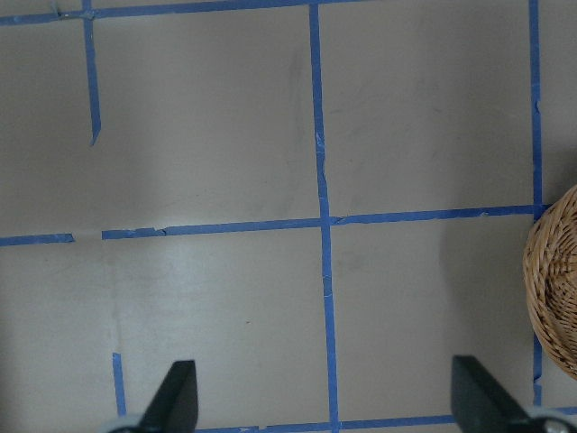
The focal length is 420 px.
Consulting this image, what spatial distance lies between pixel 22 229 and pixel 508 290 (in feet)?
1.811

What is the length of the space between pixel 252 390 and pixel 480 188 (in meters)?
0.345

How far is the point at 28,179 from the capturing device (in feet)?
1.526

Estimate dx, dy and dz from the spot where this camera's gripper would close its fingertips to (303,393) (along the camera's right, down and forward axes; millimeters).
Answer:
(3, 147, 325)

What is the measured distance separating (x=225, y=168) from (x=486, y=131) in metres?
0.288

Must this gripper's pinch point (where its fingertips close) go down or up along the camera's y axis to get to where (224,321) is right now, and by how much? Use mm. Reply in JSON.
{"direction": "down", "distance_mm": 62}

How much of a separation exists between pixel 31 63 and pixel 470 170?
49.4 centimetres

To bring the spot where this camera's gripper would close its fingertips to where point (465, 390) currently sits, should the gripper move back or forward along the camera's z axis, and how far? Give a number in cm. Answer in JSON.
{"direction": "back", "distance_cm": 2.7}

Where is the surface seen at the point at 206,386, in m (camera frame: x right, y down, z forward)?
(-0.097, 0.197, 0.485)

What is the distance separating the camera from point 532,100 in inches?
17.88

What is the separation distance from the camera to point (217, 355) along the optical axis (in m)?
0.482

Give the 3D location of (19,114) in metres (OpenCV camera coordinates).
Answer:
(-0.298, -0.113, 0.459)

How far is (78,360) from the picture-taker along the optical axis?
483mm

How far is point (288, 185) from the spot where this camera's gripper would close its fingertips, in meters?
0.318

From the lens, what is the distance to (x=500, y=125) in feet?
1.499

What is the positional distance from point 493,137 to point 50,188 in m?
0.492

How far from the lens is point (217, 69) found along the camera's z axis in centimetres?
45.3

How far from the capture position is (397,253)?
470mm

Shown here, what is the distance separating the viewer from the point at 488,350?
479 millimetres

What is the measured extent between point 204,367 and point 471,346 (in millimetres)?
308

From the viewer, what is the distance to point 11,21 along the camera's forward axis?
44.9 cm

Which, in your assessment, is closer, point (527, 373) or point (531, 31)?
point (531, 31)

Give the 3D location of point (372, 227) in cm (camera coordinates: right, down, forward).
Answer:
(9.2, 1.3, 46.8)
